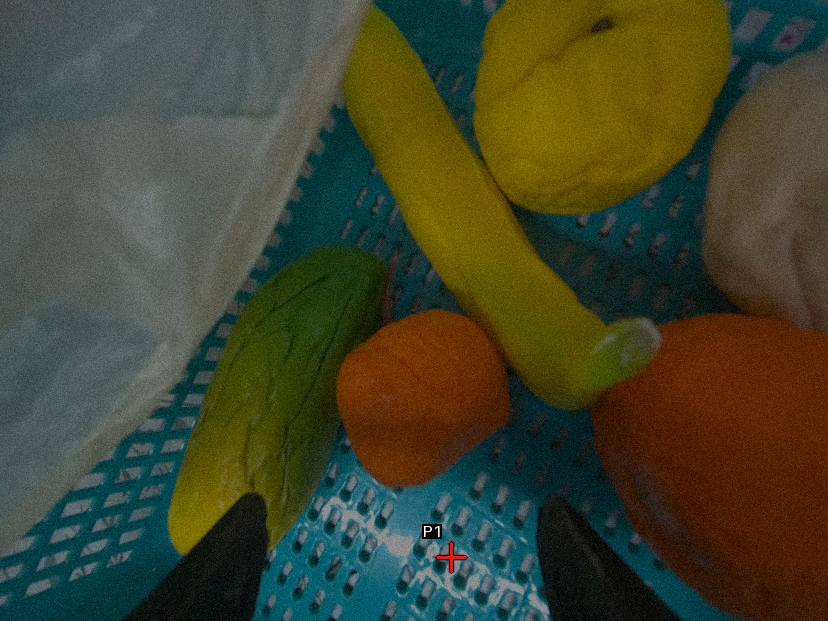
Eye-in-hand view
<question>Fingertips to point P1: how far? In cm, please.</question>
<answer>7.2</answer>
